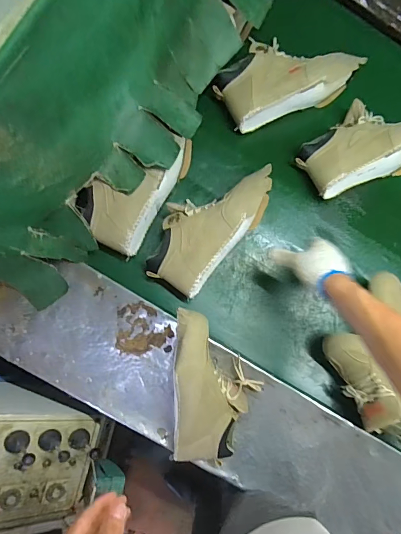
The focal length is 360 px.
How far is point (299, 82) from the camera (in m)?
0.691
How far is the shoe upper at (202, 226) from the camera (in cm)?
72.6
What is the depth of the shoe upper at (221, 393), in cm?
67.1
